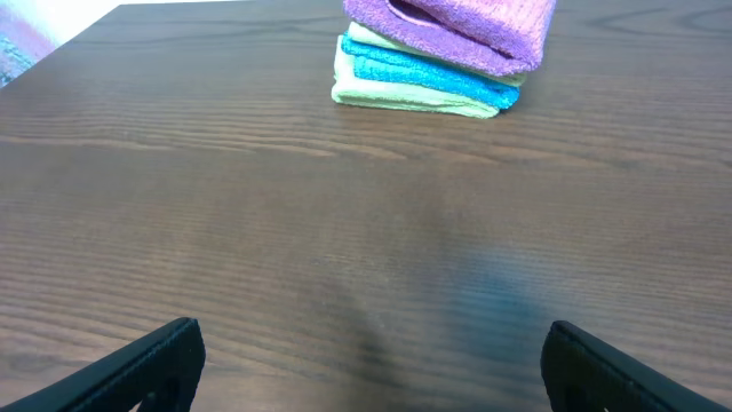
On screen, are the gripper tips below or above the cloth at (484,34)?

Below.

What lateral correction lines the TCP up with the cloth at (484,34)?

Right by 8.7 cm.

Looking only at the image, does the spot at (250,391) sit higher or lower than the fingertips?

Lower.

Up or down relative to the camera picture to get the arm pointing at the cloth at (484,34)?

Up.

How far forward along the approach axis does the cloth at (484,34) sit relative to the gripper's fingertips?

23.4 cm.

